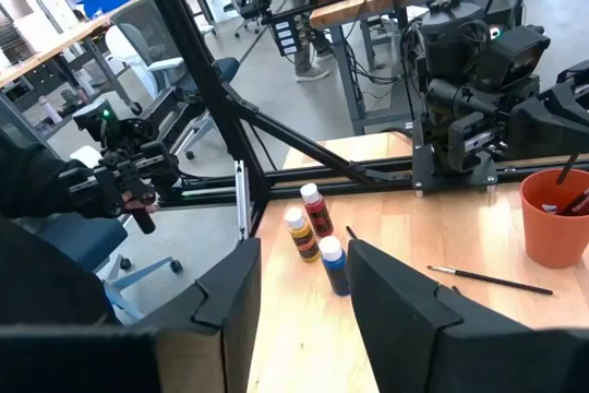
<question>How far does the camera sit from the blue paint bottle at pixel column 334, row 257?</question>
<answer>Looks like 468 mm.</answer>
<question>Along the gripper frame's vertical axis, how far is the blue paint bottle at pixel column 334, row 257 from where the gripper points?</question>
<answer>I'd say 187 mm down.</answer>
<question>Distance between end-effector fingertips and the orange cup at pixel column 556, row 234?</question>
<answer>Around 422 mm to the orange cup at pixel column 556, row 234.</answer>
<question>Relative to where the hand is now, is the blue paint bottle at pixel column 334, row 257 left or right?</question>
<answer>Should be right.</answer>
